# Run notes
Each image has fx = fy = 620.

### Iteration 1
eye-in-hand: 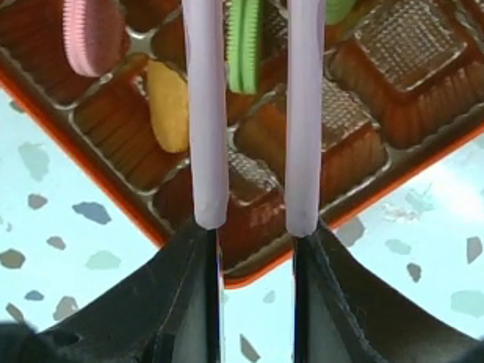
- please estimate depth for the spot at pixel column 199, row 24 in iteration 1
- Looking through the camera, the spot at pixel column 199, row 24 in iteration 1 is about 0.092 m away.

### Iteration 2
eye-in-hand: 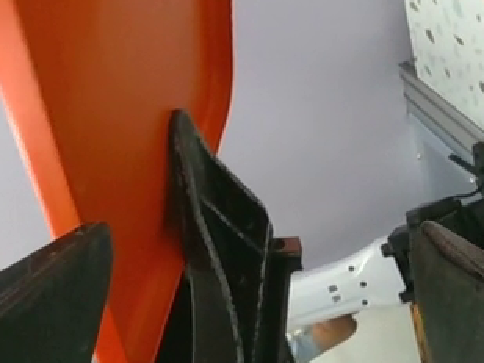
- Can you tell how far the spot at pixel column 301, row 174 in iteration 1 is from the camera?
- The camera is separated from the spot at pixel column 301, row 174 in iteration 1 by 0.103 m.
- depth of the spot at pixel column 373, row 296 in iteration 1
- Seen from the camera, the spot at pixel column 373, row 296 in iteration 1 lies at a depth of 0.092 m.
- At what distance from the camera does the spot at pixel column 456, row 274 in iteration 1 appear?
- The camera depth at the spot at pixel column 456, row 274 in iteration 1 is 0.276 m.
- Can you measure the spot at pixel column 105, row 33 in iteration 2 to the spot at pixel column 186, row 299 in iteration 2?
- The distance of the spot at pixel column 105, row 33 in iteration 2 from the spot at pixel column 186, row 299 in iteration 2 is about 0.125 m.
